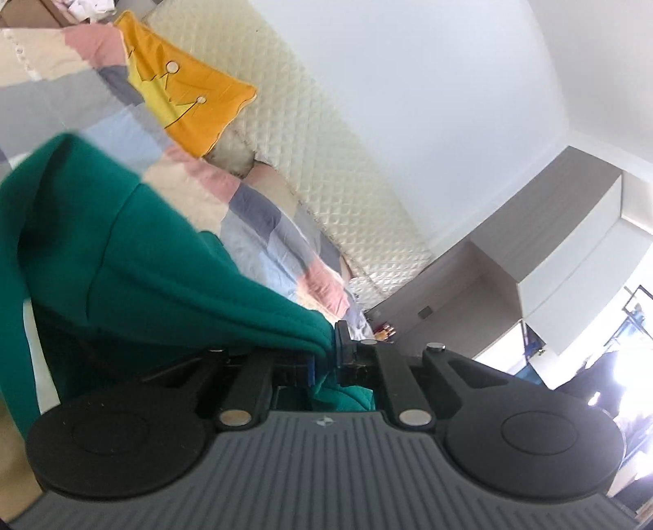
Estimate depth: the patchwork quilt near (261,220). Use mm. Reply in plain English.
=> The camera is separated from the patchwork quilt near (261,220) by 925 mm.
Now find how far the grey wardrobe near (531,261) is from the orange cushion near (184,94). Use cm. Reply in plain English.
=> The orange cushion near (184,94) and the grey wardrobe near (531,261) are 167.0 cm apart.
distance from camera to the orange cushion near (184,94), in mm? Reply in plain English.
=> From the viewpoint of this photo, the orange cushion near (184,94) is 824 mm away.
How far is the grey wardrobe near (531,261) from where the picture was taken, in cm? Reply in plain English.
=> From where the picture was taken, the grey wardrobe near (531,261) is about 131.1 cm away.
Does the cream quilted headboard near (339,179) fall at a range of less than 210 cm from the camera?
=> Yes.
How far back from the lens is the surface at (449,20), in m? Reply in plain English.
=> The camera sees the surface at (449,20) at a depth of 1.094 m.
